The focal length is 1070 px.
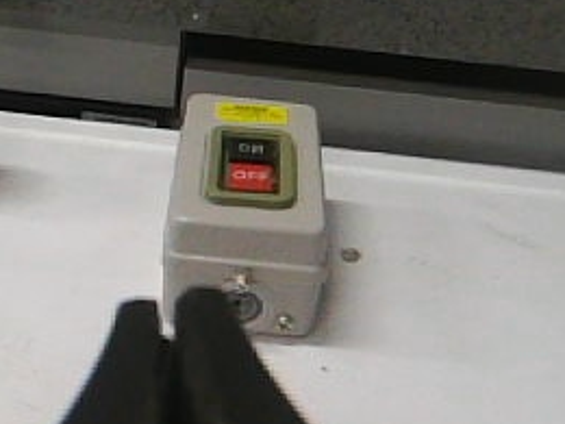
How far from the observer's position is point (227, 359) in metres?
0.098

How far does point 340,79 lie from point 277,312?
0.164 meters

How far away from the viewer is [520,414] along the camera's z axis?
393 millimetres

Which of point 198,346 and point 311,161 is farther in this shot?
point 311,161

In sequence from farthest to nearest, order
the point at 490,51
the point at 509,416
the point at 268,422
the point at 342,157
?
the point at 342,157 → the point at 490,51 → the point at 509,416 → the point at 268,422

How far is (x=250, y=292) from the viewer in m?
0.393

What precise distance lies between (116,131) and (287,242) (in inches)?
6.85

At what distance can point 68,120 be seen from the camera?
529 mm

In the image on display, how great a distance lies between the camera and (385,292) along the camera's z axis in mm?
443

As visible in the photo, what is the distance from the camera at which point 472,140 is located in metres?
0.538

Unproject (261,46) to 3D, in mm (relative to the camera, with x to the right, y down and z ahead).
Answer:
(-10, -81, 525)

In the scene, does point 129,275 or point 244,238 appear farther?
point 129,275

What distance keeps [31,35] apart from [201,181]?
16.5 cm

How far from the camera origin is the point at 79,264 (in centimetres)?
43.3

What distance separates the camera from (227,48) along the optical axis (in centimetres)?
52.3

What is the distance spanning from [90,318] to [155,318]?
0.990ft

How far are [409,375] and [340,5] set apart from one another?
0.574 feet

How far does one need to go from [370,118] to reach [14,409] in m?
0.244

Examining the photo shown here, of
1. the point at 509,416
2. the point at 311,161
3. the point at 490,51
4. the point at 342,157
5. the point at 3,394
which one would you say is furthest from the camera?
the point at 342,157

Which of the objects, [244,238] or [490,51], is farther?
[490,51]

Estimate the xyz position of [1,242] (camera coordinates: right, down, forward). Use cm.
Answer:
(-11.6, 1.3, 43.7)

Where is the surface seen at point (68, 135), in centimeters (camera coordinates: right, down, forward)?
(-10.5, -3.7, 51.7)

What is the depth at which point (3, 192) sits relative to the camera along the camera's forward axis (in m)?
0.469
